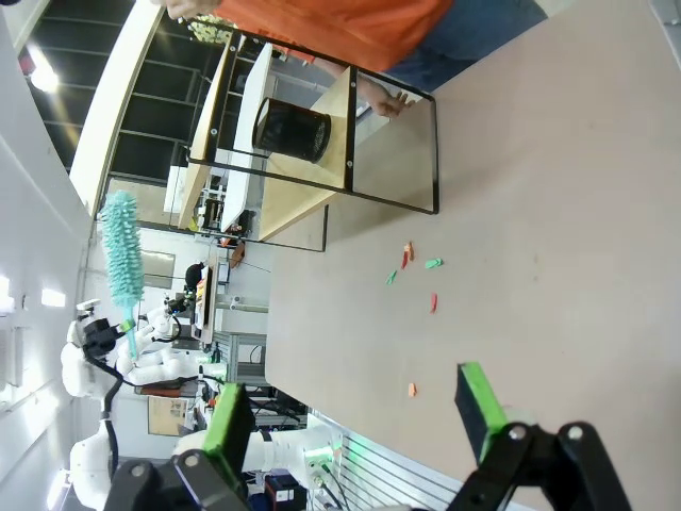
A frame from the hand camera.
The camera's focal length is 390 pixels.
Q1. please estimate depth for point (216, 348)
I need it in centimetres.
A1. I'd say 279.4 centimetres.

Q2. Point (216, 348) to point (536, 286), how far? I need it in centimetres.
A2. I get 274.8 centimetres.

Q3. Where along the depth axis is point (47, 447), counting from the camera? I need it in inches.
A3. Depth: 118.5 inches.

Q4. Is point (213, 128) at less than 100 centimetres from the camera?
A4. yes

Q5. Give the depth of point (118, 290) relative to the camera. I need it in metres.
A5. I'd estimate 0.819 metres.

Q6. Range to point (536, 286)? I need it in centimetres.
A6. Approximately 39.1 centimetres.

